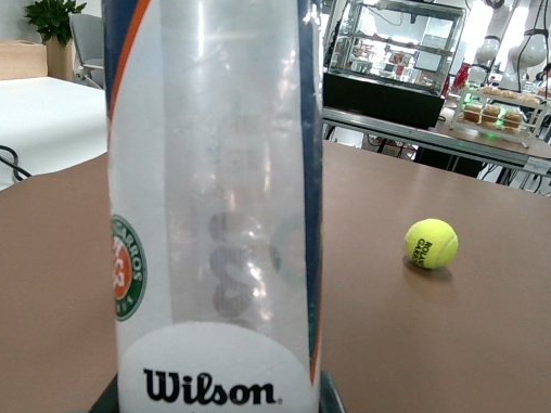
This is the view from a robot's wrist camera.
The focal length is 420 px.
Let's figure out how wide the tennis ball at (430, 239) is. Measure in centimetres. approximately 6.6 centimeters
